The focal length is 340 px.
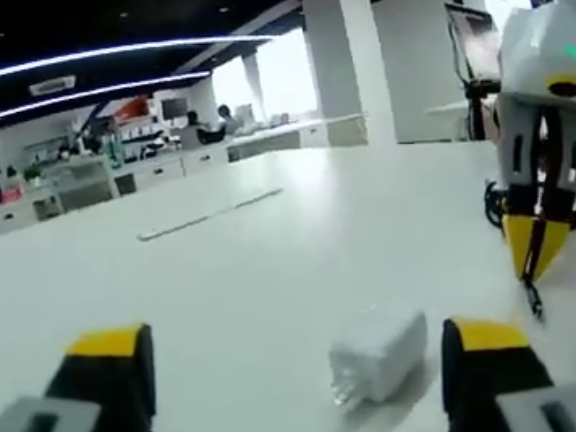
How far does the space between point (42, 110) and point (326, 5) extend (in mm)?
5347

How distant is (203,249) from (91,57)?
545.1cm

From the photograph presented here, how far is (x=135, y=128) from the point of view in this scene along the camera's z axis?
5.129m

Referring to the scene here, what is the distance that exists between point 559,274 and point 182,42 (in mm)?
5667

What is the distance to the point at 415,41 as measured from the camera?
4.507 metres

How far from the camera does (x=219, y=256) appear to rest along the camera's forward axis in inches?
16.29

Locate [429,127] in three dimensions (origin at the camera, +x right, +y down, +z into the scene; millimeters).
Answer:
(2168, -1310, 4750)

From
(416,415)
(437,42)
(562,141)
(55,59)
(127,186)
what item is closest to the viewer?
(416,415)

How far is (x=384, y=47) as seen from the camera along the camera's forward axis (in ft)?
16.026

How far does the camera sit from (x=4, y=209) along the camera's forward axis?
1720 millimetres

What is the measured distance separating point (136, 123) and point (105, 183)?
371.3cm

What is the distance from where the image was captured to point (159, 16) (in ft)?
12.588

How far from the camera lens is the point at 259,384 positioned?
0.194m

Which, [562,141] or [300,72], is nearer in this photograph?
[562,141]

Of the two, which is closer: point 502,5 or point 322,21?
point 502,5

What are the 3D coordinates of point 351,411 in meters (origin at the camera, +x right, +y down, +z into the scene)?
(0.033, 0.106, 0.159)

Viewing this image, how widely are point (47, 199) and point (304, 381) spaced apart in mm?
2429

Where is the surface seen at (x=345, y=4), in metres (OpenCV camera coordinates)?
(0.829, -2.997, 4.132)

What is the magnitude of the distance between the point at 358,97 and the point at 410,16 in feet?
5.712

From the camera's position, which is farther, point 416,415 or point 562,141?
point 562,141

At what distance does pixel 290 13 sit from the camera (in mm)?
4982

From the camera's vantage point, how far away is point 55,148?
522.1 centimetres

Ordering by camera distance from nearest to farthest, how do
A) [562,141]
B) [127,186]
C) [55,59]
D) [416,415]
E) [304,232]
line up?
[416,415], [562,141], [304,232], [127,186], [55,59]
